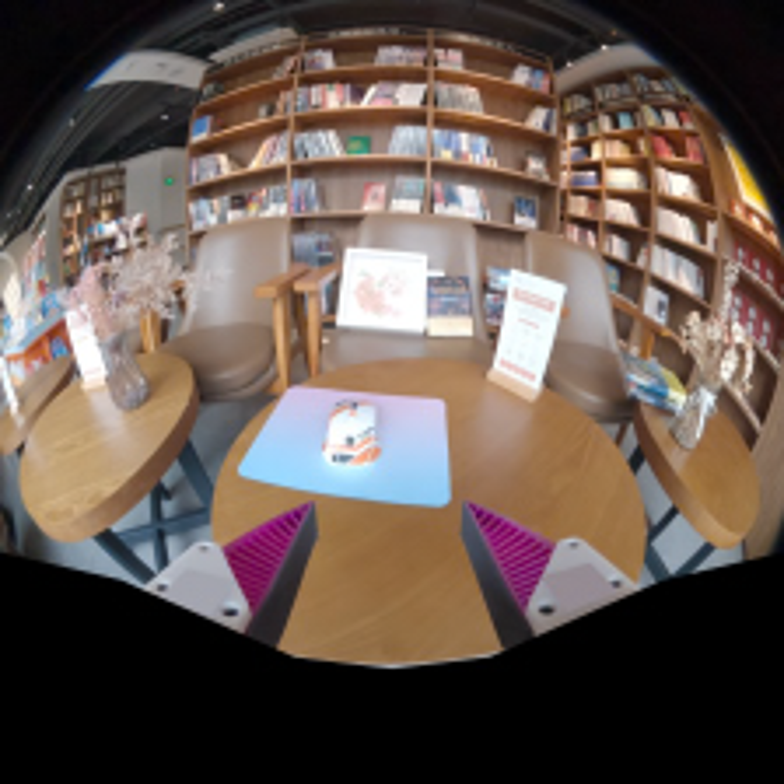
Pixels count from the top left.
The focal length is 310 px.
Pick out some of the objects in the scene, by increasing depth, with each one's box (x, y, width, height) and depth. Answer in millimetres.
pink blue mouse pad: [238, 388, 214, 120]; 423 mm
white sign card: [490, 270, 77, 129]; 458 mm
brown leather chair: [522, 231, 112, 193]; 867 mm
brown leather chair: [158, 217, 150, 182]; 924 mm
dark blue book: [427, 276, 45, 60]; 973 mm
white framed picture: [336, 248, 91, 84]; 981 mm
brown leather chair: [294, 214, 200, 160]; 1008 mm

